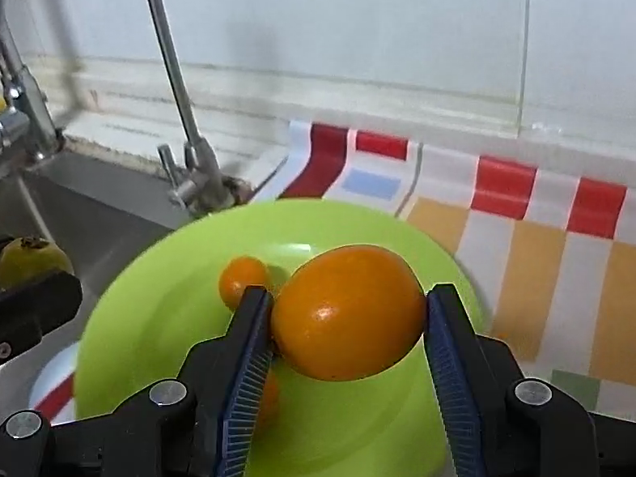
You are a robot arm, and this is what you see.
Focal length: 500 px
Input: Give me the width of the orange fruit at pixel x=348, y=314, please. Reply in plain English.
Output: The orange fruit at pixel x=348, y=314 is approximately 3.5 cm in width.
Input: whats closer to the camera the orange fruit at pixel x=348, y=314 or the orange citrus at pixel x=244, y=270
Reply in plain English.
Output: Of the orange fruit at pixel x=348, y=314 and the orange citrus at pixel x=244, y=270, the camera is closer to the orange fruit.
